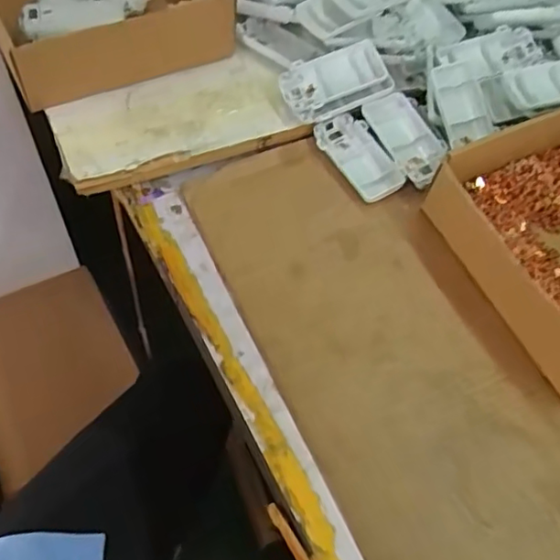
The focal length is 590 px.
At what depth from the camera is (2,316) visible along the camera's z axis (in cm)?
84.7

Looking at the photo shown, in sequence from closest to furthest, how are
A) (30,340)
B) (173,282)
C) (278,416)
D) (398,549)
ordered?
(398,549)
(278,416)
(173,282)
(30,340)

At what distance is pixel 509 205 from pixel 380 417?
8.87 inches

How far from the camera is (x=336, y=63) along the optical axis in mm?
557

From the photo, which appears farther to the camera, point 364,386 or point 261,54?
point 261,54

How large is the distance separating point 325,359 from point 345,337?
1.02 inches

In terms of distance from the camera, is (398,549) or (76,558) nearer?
(398,549)

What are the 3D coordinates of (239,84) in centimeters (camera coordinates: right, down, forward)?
(-3.9, -18.8, 57.2)

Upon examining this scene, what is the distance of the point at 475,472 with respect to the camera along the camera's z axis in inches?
16.58

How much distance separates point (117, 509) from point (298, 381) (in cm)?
28.1

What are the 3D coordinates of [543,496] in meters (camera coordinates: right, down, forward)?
(0.184, 0.151, 0.414)

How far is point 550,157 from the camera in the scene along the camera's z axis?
54.1cm

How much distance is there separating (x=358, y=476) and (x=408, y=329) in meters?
0.125

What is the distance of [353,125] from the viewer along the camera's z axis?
0.558 meters

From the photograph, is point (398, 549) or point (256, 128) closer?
point (398, 549)

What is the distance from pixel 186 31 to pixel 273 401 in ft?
1.106

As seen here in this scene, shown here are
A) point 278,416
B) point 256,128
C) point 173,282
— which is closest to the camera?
point 278,416

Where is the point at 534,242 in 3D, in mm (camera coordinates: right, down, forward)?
(218, -32, 509)

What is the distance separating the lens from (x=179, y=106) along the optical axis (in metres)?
0.547

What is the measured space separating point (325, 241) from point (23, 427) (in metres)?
0.573

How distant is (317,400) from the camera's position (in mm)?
444

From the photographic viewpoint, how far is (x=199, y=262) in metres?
0.504

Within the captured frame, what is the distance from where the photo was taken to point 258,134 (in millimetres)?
538
